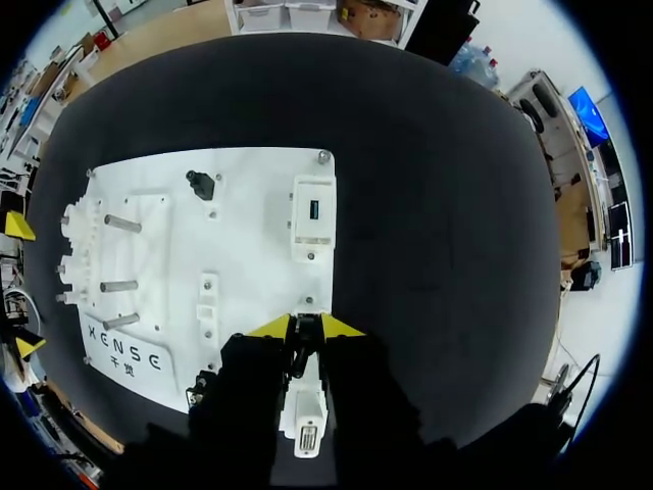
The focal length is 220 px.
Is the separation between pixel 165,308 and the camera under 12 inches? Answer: yes
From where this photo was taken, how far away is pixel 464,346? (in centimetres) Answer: In this image, the depth of pixel 464,346 is roughly 16.4 centimetres.
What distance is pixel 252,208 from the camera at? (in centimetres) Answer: The camera sees pixel 252,208 at a depth of 15.9 centimetres.
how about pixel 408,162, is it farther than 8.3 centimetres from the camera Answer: yes
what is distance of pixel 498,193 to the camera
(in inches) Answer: From the lens, pixel 498,193 is about 7.4 inches away.
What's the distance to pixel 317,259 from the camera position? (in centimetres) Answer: Along the camera's viewing axis, pixel 317,259 is 15.7 centimetres out.
